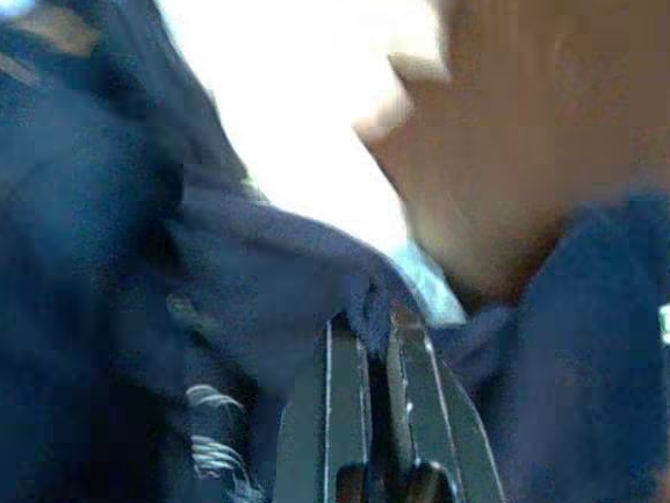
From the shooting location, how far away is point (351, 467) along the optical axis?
0.215ft

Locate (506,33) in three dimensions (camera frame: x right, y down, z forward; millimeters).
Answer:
(86, -110, 237)

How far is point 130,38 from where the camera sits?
24.2 centimetres

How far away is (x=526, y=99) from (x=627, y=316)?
4.39 inches

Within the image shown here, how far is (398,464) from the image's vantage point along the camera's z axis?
70 mm

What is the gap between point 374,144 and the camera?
0.845 ft

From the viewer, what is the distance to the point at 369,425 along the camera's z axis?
0.232ft

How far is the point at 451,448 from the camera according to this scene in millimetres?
69

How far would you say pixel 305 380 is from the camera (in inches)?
3.11

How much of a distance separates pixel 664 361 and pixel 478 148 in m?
0.123

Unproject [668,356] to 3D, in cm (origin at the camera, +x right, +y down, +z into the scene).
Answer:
(13.0, 4.1, 18.3)

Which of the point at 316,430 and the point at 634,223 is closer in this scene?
the point at 316,430

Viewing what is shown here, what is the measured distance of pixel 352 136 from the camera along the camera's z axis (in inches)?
10.00

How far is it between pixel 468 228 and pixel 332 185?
72 mm

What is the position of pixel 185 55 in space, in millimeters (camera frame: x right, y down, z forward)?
(-79, -104, 250)

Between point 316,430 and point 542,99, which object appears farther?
point 542,99

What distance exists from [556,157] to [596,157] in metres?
0.017

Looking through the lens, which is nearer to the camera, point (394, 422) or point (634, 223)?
point (394, 422)

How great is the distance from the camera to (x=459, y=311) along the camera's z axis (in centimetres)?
23.4

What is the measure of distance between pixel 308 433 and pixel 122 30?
0.806ft

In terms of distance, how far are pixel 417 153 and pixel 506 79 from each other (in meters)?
0.056
